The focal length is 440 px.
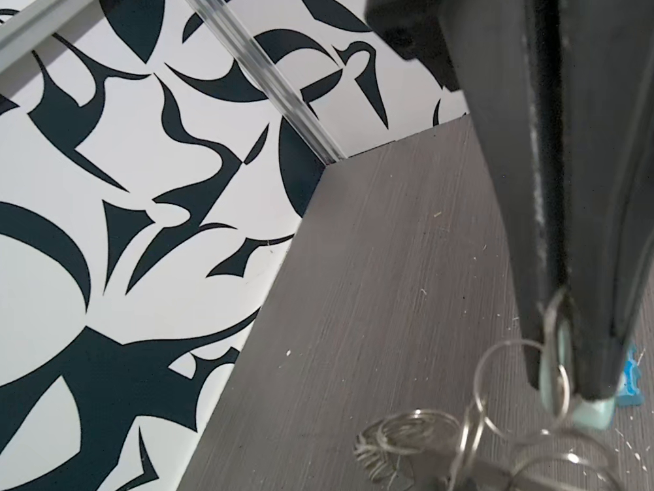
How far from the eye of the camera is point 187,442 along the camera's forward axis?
66.3 centimetres

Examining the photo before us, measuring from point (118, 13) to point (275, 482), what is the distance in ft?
2.054

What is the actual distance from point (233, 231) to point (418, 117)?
0.379 metres

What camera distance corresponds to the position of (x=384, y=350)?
1.654ft

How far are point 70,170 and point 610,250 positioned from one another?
675mm

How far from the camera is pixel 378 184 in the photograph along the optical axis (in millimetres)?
737

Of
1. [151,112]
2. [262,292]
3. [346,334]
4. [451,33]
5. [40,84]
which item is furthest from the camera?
[262,292]

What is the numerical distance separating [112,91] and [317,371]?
0.451m

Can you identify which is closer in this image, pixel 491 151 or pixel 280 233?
pixel 491 151

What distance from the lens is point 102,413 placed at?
0.609 meters

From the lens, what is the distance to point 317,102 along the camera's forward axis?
34.74 inches

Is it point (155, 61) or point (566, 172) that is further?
point (155, 61)

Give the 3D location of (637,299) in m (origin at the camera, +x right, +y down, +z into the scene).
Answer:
(0.066, 0.011, 0.080)

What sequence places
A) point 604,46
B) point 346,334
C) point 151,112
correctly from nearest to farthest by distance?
1. point 604,46
2. point 346,334
3. point 151,112

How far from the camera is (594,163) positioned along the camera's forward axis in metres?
0.067

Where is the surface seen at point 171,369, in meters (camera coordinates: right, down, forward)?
(-0.200, 0.158, 0.670)

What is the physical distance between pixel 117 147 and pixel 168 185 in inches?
2.96

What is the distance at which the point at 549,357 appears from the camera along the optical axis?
0.244ft

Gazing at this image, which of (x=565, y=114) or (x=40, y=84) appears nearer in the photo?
(x=565, y=114)

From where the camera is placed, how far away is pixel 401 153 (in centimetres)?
74.9

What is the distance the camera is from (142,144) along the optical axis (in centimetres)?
70.6

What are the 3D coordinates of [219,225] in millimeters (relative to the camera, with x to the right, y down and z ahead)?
(-158, -30, 763)

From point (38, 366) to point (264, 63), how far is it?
0.550 m
